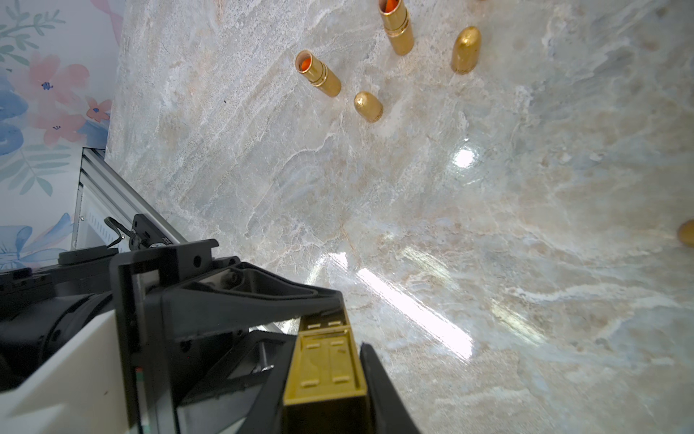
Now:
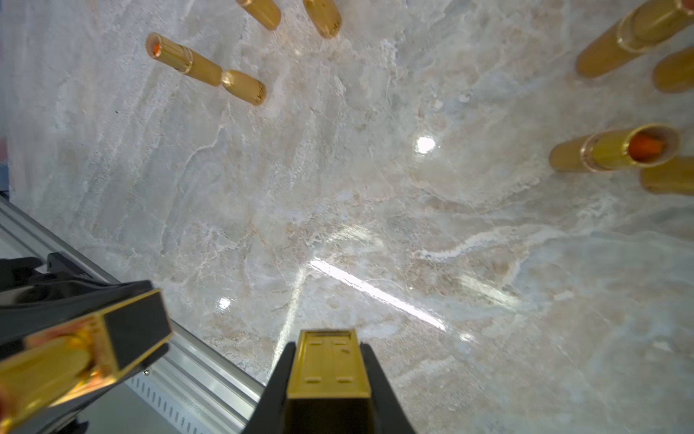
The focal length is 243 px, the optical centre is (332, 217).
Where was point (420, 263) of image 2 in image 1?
[512, 299]
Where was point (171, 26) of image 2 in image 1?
[296, 33]
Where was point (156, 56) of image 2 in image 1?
[303, 72]
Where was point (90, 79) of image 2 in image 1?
[204, 67]
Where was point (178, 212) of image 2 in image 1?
[270, 203]
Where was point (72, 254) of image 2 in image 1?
[156, 218]
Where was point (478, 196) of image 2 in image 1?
[588, 251]
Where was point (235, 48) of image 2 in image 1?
[359, 65]
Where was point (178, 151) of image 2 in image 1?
[281, 148]
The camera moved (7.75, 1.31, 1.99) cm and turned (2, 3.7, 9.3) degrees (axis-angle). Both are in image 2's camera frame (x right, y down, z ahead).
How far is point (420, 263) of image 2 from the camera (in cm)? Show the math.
Same point in image 1: (512, 299)
Lens distortion: small
With the camera's turn undone = (512, 299) rotated by (-2, -3.7, -9.3) degrees = (501, 277)
Disparity in x = 501 − 420 = 81 px
Pixels from centre = 501 − 332 = 169 px
Depth = (focal length × move right − pixels from centre × move ahead) ÷ disparity = (243 × 7.75 − 169 × 1.99) ÷ 81 = (1883.25 − 336.31) ÷ 81 = 1546.94 ÷ 81 = 19.1 cm
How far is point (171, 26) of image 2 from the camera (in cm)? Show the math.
Same point in image 1: (296, 33)
Lens distortion: small, but non-square pixels can throw off triangulation
Depth ≈ 24.3 cm
